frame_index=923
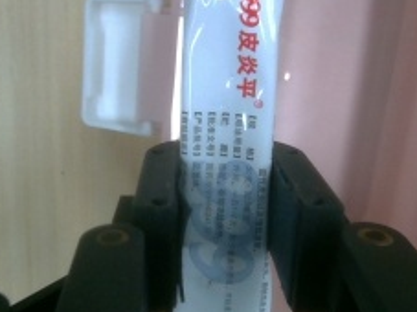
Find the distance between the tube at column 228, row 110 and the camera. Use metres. The distance between the lens and the tube at column 228, row 110 is 0.087 metres.
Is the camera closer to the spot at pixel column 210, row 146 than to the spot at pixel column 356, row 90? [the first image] yes
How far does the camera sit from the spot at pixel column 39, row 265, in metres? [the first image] Relative to the camera, the spot at pixel column 39, row 265 sits at a depth of 0.264 metres.
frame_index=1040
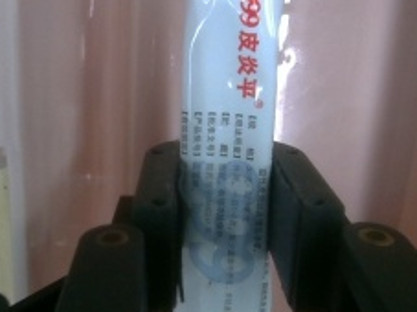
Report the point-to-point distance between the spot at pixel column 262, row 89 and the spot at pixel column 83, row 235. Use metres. The segment joining the spot at pixel column 262, row 89 and the spot at pixel column 83, row 235 has a length of 0.047 metres.
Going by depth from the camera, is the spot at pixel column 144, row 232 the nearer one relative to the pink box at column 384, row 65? yes
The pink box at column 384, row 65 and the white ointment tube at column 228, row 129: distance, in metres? The pink box at column 384, row 65 and the white ointment tube at column 228, row 129 are 0.138 metres apart.
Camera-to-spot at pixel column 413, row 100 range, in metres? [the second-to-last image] Measured from the camera, the spot at pixel column 413, row 100 is 0.245 metres away.
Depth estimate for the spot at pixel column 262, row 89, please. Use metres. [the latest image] From the lens, the spot at pixel column 262, row 89 is about 0.087 metres away.
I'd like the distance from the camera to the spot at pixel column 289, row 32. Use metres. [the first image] The spot at pixel column 289, row 32 is at a depth of 0.244 metres.
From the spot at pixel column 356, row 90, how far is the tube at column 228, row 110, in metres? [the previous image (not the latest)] Measured point to point, the spot at pixel column 356, row 90 and the tube at column 228, row 110 are 0.198 metres apart.
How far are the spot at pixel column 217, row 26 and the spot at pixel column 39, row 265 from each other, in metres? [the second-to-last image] In the real scene, the spot at pixel column 217, row 26 and the spot at pixel column 39, row 265 are separated by 0.237 metres, point to point.
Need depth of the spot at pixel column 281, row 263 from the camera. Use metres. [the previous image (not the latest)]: The spot at pixel column 281, row 263 is at a depth of 0.085 metres.
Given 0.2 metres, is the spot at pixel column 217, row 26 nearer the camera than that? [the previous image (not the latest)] yes
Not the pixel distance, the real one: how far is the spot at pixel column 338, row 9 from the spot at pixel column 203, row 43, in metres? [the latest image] The distance from the spot at pixel column 338, row 9 to the spot at pixel column 203, row 43 is 0.125 metres.
